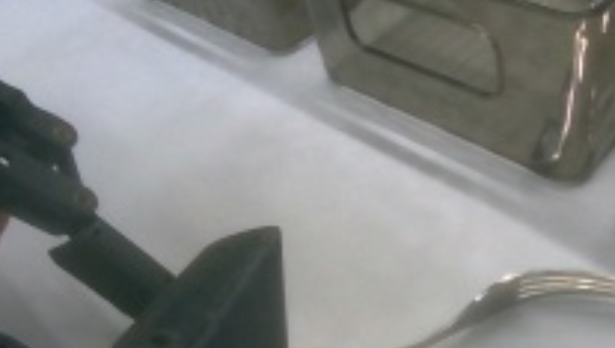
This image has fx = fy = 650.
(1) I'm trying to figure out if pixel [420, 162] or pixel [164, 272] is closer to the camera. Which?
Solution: Pixel [164, 272].
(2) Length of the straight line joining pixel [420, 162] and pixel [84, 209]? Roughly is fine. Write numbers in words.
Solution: Five inches.
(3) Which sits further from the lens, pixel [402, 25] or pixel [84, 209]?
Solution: Pixel [402, 25].
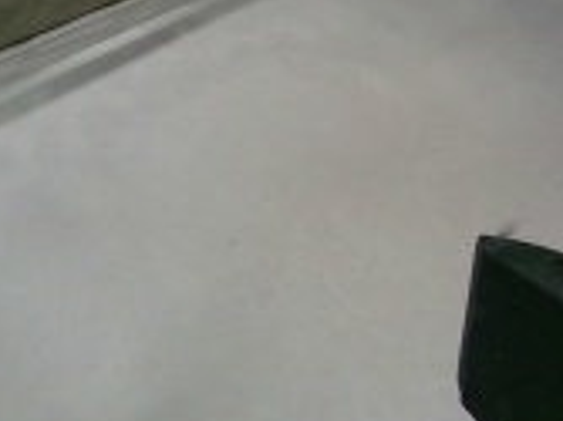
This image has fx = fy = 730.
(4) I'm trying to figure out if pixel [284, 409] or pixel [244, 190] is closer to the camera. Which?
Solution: Pixel [284, 409].
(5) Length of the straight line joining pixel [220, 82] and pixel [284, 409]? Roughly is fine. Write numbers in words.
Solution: Five inches.
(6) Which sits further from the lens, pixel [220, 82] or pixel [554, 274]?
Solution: Pixel [220, 82].
